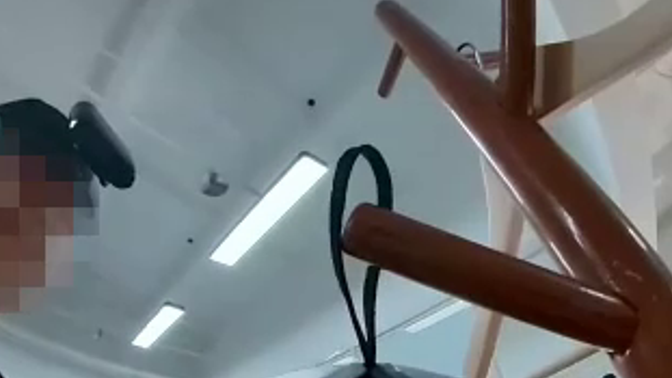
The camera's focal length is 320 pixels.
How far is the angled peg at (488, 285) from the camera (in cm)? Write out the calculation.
Actual size ≈ 1.6 cm
Edges: (481, 305), (501, 252)
Size in the image = √((501 - 481)² + (305 - 252)²) = 57 px
Depth = focal length · actual size / size in the image = 320 · 1.6 / 57 = 9.0 cm
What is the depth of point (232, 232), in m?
2.241
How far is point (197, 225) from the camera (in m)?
3.274
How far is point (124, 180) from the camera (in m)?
0.319
